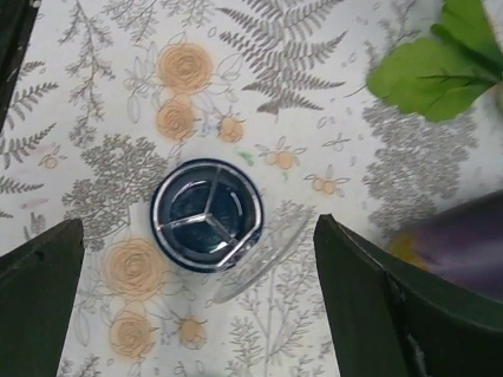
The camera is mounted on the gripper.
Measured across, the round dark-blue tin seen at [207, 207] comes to 7 cm.
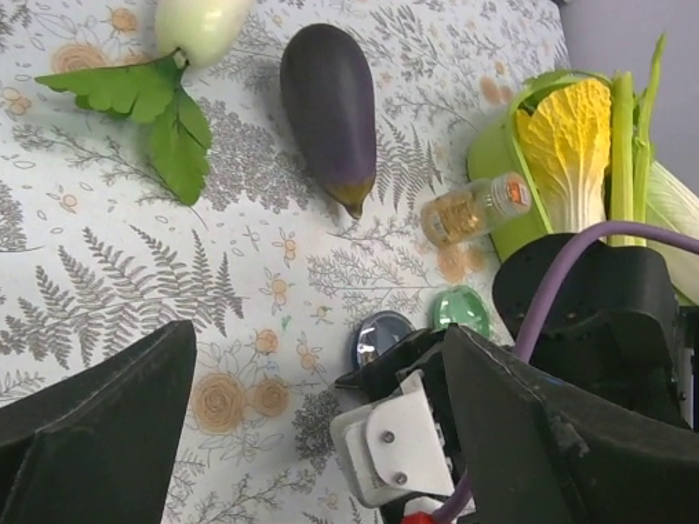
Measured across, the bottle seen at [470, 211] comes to 5 cm.
